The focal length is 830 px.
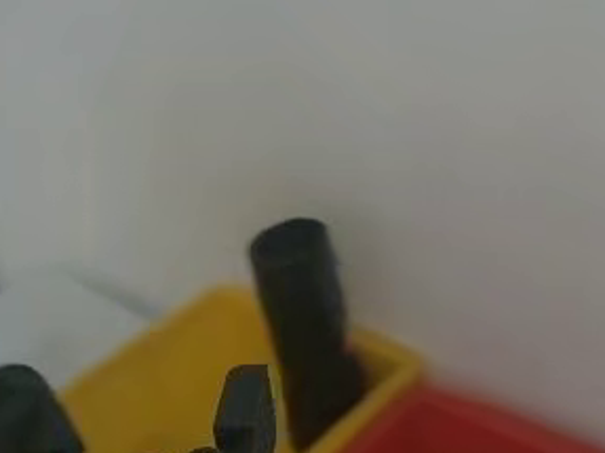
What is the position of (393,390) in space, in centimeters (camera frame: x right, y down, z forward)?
(5.1, 9.2, 46.2)

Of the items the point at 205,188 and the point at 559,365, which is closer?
the point at 559,365

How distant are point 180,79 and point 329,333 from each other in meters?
0.199

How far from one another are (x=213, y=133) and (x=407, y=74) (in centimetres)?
17.2

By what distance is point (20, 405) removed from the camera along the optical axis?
359 mm

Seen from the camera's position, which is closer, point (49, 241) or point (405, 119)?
point (405, 119)

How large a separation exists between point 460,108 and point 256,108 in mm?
148

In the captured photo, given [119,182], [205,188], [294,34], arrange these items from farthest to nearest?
[119,182]
[205,188]
[294,34]

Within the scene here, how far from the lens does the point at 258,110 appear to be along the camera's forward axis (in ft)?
1.624

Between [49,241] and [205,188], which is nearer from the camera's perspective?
[205,188]

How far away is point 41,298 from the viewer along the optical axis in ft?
2.417

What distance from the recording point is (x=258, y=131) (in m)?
0.504

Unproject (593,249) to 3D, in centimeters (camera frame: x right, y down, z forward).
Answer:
(13.4, 1.1, 36.9)

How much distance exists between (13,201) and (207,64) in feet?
1.179

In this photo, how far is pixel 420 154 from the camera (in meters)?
0.419

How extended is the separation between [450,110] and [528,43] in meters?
0.059

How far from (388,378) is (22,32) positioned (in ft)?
1.267

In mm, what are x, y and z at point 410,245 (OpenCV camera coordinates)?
(60, 11, 455)

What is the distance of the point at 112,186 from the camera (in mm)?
656

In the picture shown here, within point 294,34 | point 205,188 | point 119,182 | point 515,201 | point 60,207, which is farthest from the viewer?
point 60,207

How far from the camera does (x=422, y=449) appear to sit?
1.518ft

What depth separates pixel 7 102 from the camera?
71.5 cm

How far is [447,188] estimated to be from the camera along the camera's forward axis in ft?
1.366
